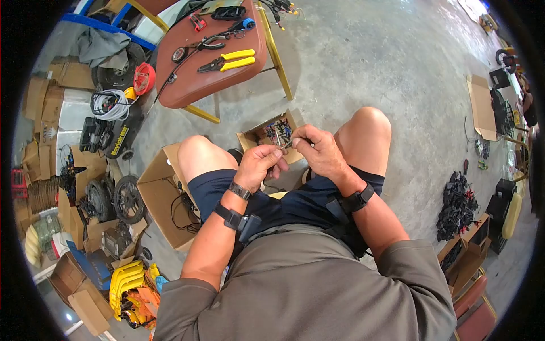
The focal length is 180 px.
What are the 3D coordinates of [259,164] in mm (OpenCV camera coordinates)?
(-36, -18, 355)

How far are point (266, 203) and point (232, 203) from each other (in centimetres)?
15.0

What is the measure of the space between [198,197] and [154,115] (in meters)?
0.975

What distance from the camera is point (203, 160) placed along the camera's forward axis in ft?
1.362

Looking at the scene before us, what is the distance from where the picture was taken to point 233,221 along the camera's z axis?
34.1 cm

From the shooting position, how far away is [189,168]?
41.9cm

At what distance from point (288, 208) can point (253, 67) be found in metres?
0.377

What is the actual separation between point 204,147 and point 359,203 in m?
0.392

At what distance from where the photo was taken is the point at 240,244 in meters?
0.370

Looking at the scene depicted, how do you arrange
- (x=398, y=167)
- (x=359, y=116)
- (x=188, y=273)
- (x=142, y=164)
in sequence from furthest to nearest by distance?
(x=142, y=164)
(x=398, y=167)
(x=359, y=116)
(x=188, y=273)

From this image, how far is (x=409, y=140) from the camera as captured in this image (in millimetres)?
705

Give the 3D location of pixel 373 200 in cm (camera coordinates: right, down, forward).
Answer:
(20.0, 5.6, 31.9)

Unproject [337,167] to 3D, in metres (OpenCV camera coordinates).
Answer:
(0.118, -0.012, 0.328)

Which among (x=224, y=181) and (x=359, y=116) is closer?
(x=359, y=116)

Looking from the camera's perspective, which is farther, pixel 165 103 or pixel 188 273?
pixel 165 103

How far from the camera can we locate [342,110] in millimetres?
752

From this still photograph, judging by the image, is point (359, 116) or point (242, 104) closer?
point (359, 116)

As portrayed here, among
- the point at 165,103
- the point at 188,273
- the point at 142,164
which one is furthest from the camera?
the point at 142,164

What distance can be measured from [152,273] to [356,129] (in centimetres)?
195.9

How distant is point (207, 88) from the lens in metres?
0.414

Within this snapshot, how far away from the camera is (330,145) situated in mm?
316

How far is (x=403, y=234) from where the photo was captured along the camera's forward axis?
11.20 inches

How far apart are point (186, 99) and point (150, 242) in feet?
4.619
